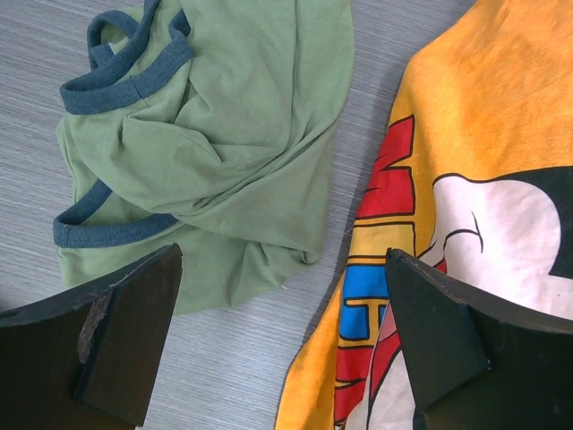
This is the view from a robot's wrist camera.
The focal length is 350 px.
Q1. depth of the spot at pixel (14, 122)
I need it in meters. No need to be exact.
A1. About 0.29 m

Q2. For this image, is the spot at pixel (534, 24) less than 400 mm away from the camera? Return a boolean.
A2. True

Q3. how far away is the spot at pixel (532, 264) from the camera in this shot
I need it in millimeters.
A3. About 168 mm

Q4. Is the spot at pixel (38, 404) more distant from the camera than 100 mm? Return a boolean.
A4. False

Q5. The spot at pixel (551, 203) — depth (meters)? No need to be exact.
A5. About 0.17 m

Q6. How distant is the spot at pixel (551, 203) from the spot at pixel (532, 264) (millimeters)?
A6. About 31 mm

